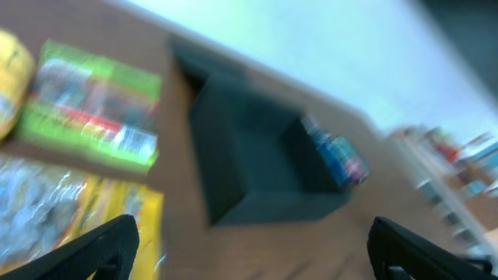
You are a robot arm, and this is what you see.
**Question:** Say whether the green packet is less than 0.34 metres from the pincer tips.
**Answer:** Yes

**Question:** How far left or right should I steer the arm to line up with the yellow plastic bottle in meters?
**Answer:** 0.209 metres to the left

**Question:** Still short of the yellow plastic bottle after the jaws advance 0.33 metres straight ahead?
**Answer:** No

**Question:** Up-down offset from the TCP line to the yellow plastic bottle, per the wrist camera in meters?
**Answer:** 0.040 metres up

